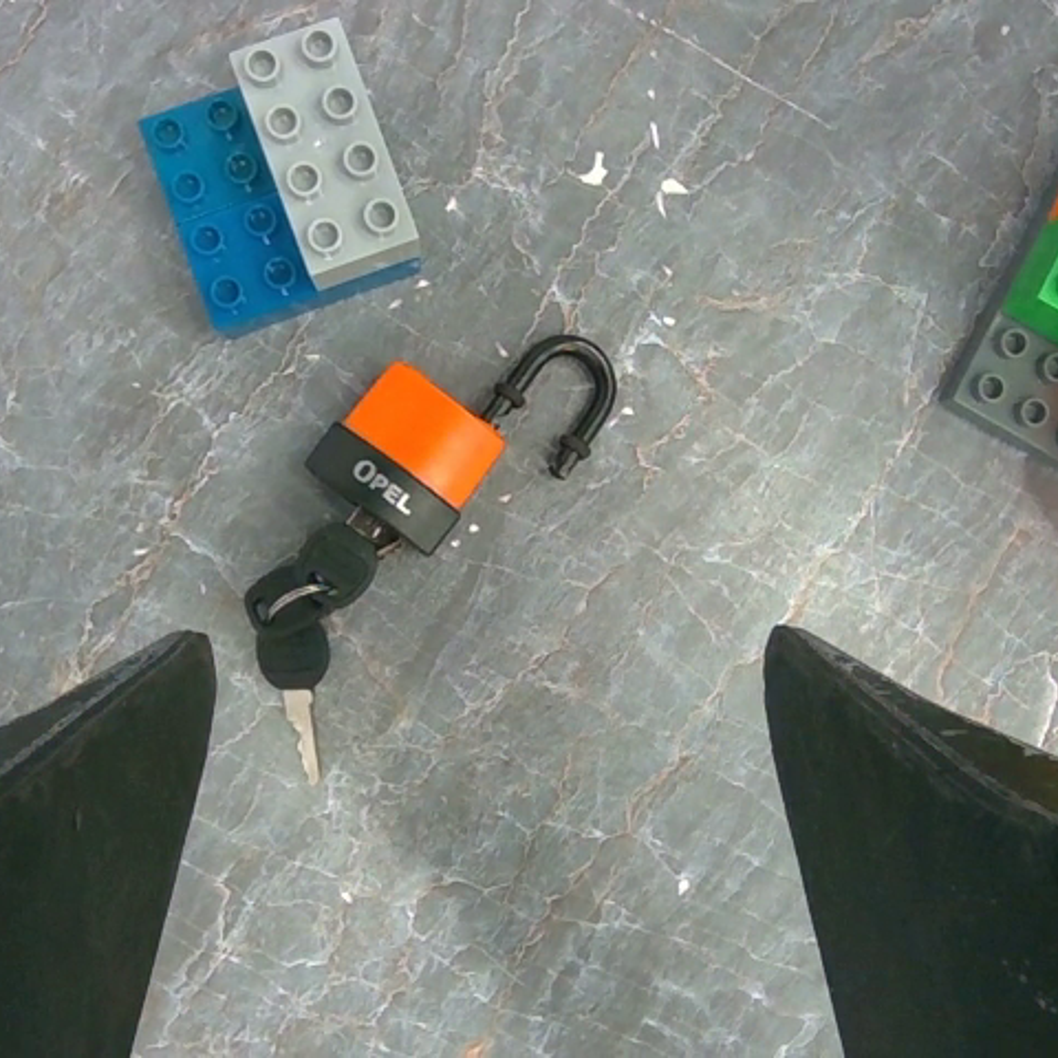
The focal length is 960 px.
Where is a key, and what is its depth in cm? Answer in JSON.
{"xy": [292, 655], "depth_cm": 28.8}
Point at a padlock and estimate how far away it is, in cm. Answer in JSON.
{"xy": [408, 452], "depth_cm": 27.4}
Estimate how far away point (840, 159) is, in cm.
30.4
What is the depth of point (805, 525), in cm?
30.5
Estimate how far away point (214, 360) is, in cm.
29.2
